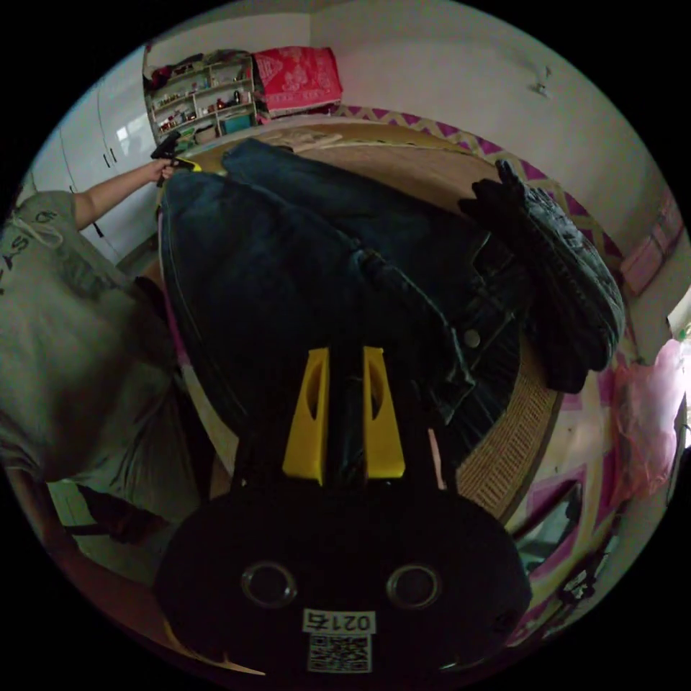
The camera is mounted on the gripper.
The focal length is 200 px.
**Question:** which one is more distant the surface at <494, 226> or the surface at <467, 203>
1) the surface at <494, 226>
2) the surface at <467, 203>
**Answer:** 2)

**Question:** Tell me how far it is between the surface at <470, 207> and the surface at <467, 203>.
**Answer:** 0.7 inches

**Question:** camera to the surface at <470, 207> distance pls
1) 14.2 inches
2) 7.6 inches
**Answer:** 1)

